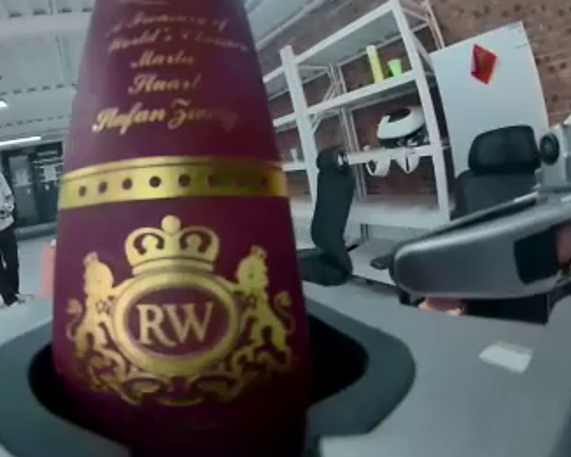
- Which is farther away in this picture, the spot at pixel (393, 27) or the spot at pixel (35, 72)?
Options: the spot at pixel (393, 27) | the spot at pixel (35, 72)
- the spot at pixel (35, 72)
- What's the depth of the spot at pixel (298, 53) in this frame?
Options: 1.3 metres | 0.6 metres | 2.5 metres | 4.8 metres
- 2.5 metres
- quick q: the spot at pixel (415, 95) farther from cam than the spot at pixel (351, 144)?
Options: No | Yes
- No
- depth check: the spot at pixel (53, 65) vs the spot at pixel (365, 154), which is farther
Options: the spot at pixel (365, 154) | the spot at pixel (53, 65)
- the spot at pixel (53, 65)
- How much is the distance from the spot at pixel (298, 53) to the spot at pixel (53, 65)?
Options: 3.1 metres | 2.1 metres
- 3.1 metres
